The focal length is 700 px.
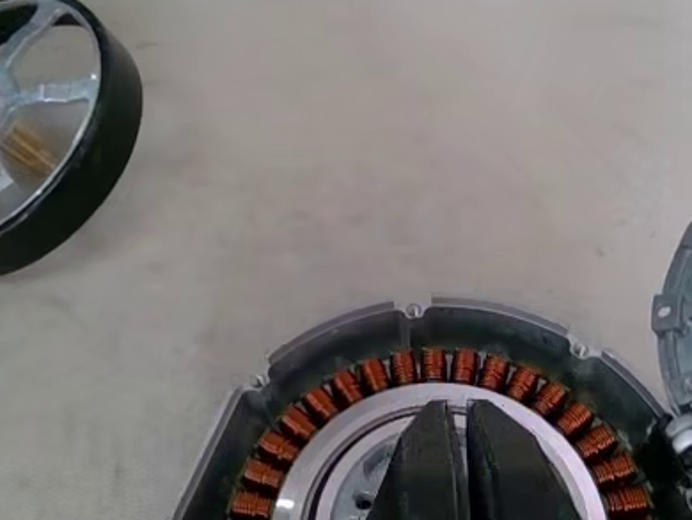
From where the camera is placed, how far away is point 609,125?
0.671 ft

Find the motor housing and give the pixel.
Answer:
[350,508]

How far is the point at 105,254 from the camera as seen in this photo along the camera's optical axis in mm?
196

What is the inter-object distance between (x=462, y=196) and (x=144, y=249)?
0.289 feet

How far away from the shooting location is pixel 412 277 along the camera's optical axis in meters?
0.177

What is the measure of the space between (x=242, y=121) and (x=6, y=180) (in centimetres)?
7.0

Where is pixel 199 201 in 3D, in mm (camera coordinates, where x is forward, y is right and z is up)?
(204, -41, 16)

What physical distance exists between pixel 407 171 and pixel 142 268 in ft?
0.254

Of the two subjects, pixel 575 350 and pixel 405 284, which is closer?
pixel 575 350

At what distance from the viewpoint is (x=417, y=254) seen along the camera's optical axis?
0.182 m

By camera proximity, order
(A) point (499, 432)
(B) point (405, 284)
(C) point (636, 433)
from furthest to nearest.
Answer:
(B) point (405, 284) → (C) point (636, 433) → (A) point (499, 432)

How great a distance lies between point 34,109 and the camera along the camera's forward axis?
0.194m

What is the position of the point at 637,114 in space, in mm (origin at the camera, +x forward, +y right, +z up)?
(206, 86, 43)

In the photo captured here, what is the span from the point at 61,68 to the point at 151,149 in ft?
0.115

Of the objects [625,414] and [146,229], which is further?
[146,229]

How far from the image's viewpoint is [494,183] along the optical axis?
0.638 ft

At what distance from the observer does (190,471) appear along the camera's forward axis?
0.507ft

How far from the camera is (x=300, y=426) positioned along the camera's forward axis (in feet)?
0.436
